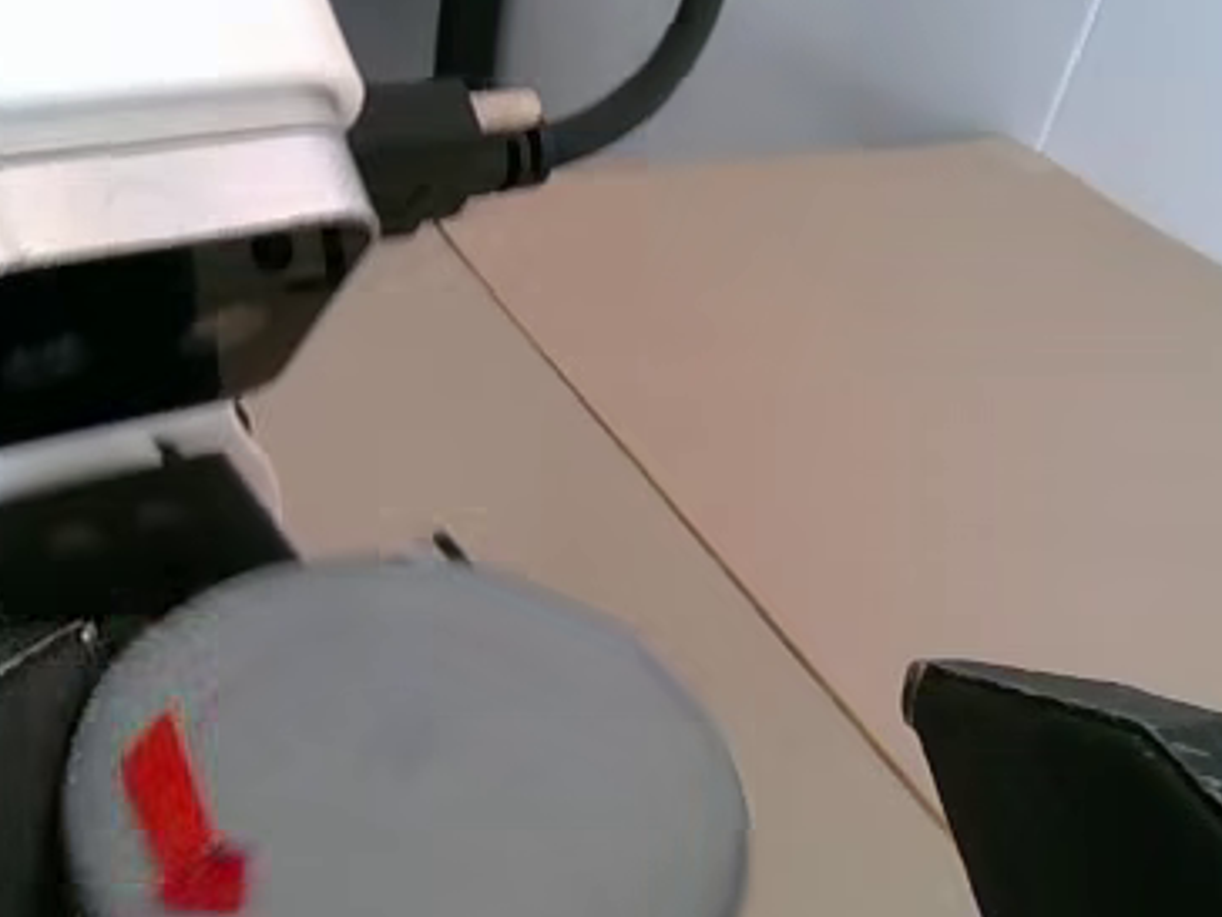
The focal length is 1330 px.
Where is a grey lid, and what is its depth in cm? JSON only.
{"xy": [397, 767], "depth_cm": 8.7}
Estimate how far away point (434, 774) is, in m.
0.087
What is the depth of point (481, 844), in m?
0.083
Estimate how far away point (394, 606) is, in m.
0.100
